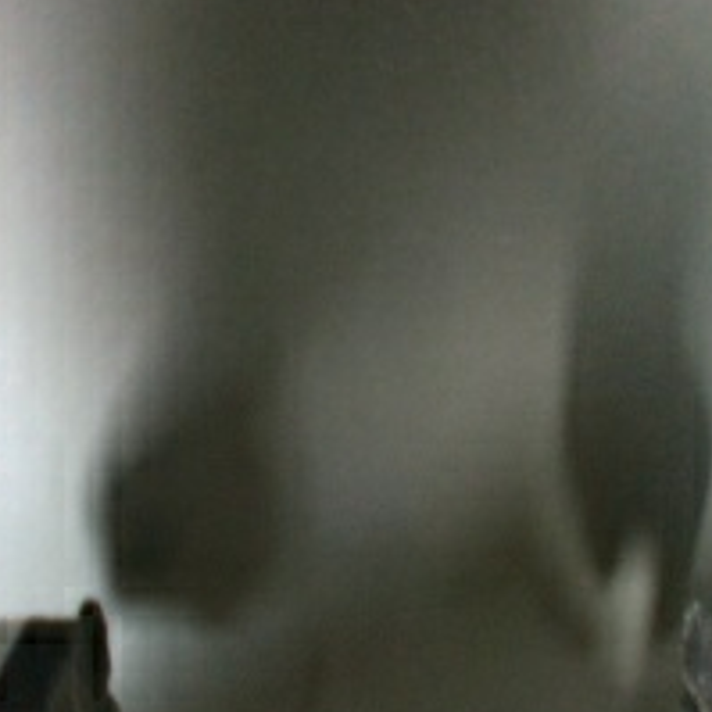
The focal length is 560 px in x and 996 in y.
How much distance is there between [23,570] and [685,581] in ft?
0.34

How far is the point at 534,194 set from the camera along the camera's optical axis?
75 mm

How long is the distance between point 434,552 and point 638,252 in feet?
0.12

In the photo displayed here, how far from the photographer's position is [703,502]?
0.09 m

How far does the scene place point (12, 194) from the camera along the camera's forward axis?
7.3 centimetres

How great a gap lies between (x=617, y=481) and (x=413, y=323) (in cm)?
3.5

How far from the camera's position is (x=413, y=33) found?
0.227 ft

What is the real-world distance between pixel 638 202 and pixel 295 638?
0.06m

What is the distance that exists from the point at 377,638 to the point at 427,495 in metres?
0.02

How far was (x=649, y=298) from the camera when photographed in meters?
0.08

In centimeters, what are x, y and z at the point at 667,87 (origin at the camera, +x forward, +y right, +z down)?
(7.1, 3.9, -1.9)

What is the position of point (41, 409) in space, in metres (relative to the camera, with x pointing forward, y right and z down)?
(0.081, -0.045, 0.004)

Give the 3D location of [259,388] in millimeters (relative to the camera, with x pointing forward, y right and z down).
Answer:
(81, -14, 3)

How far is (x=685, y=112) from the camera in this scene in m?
0.07

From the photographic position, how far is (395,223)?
0.247ft

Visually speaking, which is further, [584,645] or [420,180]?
[584,645]

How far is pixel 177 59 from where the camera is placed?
0.07 m

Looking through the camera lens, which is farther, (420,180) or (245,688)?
(245,688)

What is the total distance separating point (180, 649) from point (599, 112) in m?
0.08

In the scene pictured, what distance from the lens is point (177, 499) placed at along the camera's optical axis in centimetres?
8.5
